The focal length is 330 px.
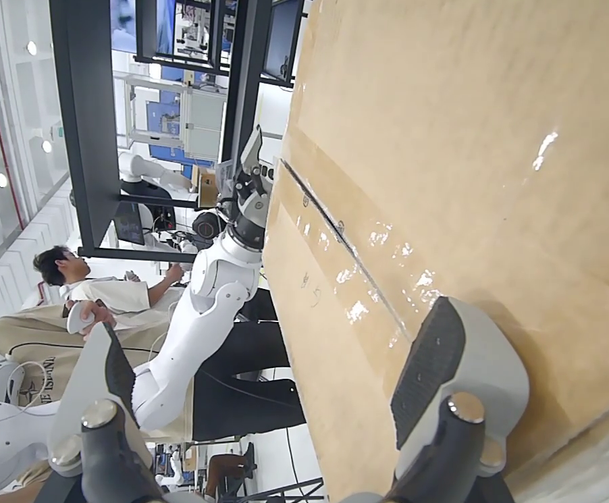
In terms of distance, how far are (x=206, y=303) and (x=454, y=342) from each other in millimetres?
474

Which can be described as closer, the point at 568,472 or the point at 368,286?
the point at 568,472

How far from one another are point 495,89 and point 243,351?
885 mm

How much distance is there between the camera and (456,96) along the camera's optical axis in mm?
117

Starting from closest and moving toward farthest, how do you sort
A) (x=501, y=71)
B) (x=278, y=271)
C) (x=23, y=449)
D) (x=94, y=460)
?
(x=94, y=460), (x=501, y=71), (x=278, y=271), (x=23, y=449)

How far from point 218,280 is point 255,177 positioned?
0.560ft

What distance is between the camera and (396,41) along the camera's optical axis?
150 mm

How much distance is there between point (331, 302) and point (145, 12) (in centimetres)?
152.5

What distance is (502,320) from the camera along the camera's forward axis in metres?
0.093

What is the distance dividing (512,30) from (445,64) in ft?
0.090

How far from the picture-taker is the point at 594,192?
7.4 centimetres

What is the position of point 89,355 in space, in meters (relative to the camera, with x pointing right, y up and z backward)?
(-0.064, -0.031, -0.090)

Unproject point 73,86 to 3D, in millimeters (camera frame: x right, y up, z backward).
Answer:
(-401, 285, -563)

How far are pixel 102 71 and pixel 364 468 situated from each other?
87.5 centimetres

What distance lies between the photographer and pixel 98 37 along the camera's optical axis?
67.0 cm

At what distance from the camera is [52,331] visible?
82.9 centimetres

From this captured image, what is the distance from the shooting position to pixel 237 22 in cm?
84.1

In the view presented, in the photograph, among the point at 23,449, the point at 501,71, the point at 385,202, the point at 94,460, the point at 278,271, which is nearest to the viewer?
the point at 94,460

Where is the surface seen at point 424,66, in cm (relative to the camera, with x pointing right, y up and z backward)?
(4.6, 7.1, -13.3)

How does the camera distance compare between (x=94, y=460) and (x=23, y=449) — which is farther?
(x=23, y=449)

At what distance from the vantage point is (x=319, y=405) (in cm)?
19.8

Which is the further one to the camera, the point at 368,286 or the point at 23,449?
the point at 23,449

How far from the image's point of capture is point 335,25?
0.213 meters
